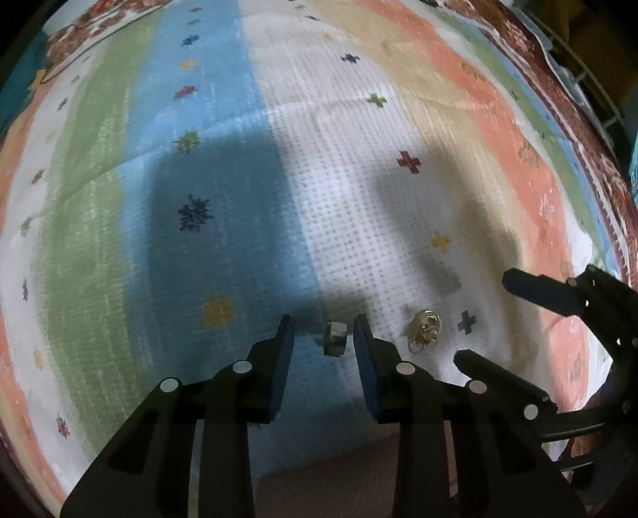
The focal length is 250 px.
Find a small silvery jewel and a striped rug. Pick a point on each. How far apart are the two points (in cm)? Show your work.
Small silvery jewel: at (335, 338), depth ≈ 12.1 cm
Striped rug: at (279, 179), depth ≈ 13.5 cm
Offset across the image ≈ 9.2 cm
Depth offset = 13.5 − 12.1 = 1.4 cm
Straight-line distance = √(offset across the image² + depth offset²) = √(9.2² + 1.4²) = 9.3 cm
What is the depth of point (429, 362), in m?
0.13
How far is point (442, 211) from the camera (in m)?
0.15
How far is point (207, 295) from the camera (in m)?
0.12
